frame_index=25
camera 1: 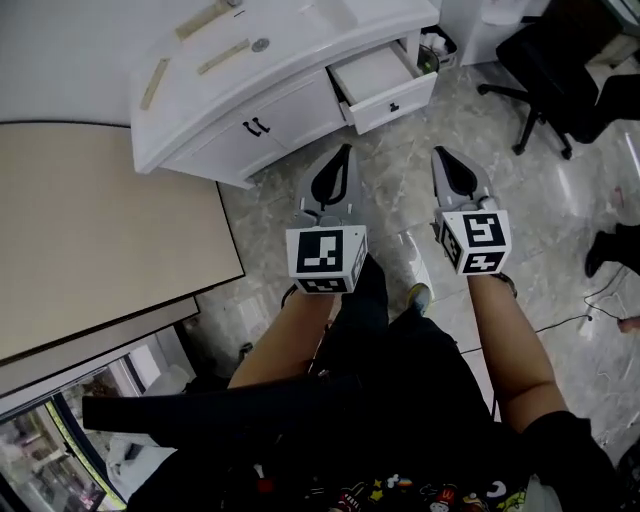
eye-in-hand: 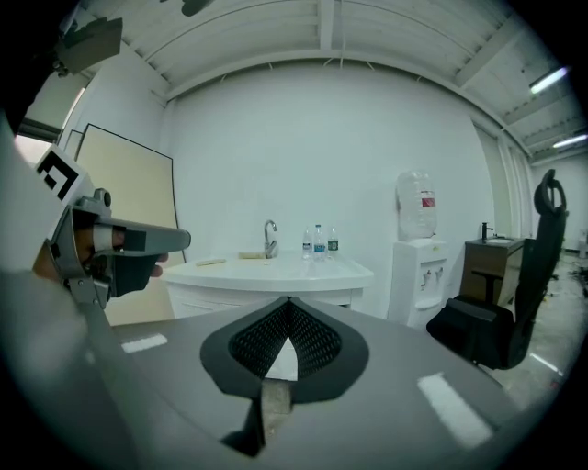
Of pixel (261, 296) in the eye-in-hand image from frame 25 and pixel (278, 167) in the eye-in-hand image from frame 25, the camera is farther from pixel (278, 167) in the eye-in-hand image from frame 25.
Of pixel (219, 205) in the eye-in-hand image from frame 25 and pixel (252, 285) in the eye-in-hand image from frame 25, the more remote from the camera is pixel (219, 205) in the eye-in-hand image from frame 25.
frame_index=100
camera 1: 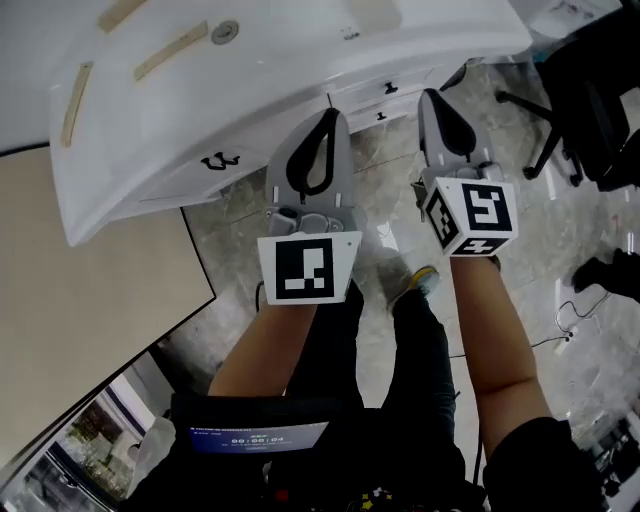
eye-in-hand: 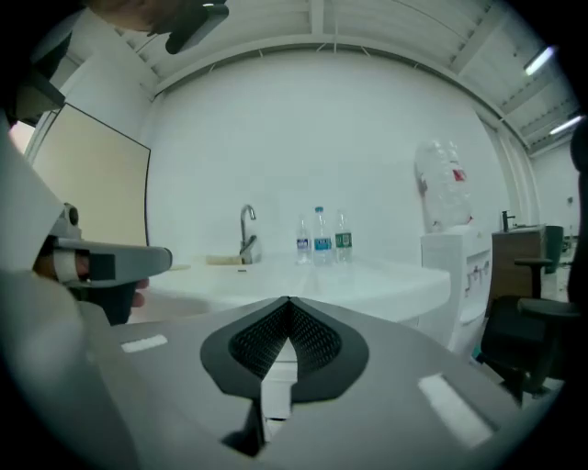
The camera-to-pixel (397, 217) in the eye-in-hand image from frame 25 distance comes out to 892 mm.
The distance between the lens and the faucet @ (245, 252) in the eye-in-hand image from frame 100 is 578 mm.
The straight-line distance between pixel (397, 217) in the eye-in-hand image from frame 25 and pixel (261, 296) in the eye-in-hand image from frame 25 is 1037 mm.
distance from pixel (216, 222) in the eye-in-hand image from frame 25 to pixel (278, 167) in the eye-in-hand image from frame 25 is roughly 643 mm
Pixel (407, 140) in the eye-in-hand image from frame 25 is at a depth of 836 mm.
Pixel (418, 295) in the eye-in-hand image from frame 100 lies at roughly 152 mm from the camera.
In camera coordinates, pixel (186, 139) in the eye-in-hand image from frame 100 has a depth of 745 mm.
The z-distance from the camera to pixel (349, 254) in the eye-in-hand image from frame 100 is 514 mm.
